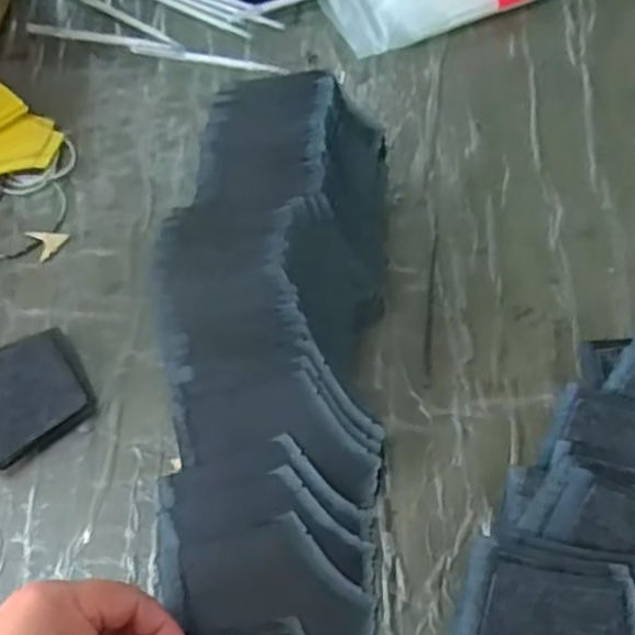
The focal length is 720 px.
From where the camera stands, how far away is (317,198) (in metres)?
0.41

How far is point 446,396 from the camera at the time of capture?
16.35 inches

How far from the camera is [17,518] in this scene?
1.280ft

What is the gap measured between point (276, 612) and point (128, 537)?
0.304 ft

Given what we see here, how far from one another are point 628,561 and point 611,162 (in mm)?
270

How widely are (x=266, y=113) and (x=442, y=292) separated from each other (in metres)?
0.15

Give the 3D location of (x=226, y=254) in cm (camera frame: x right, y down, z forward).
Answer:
(-4.8, -3.1, 39.8)

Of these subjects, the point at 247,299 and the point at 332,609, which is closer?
the point at 332,609

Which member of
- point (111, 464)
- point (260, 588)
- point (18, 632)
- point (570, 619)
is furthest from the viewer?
point (111, 464)

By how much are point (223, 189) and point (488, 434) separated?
0.672 feet

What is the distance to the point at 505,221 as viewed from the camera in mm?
474

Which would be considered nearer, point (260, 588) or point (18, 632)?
point (18, 632)

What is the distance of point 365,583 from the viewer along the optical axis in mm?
359

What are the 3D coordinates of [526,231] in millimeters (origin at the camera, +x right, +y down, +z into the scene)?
(134, -52, 470)

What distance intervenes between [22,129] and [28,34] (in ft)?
0.31

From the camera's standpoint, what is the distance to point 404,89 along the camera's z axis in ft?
1.75

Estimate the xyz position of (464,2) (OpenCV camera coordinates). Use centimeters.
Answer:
(10.4, -21.6, 54.5)

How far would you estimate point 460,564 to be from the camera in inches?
14.39

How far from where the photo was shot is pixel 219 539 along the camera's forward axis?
371mm

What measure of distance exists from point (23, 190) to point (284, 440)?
25.8 centimetres

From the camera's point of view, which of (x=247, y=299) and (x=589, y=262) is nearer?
(x=247, y=299)

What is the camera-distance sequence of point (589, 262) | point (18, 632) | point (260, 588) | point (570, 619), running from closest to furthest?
point (18, 632) → point (570, 619) → point (260, 588) → point (589, 262)

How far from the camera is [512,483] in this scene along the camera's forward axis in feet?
1.25
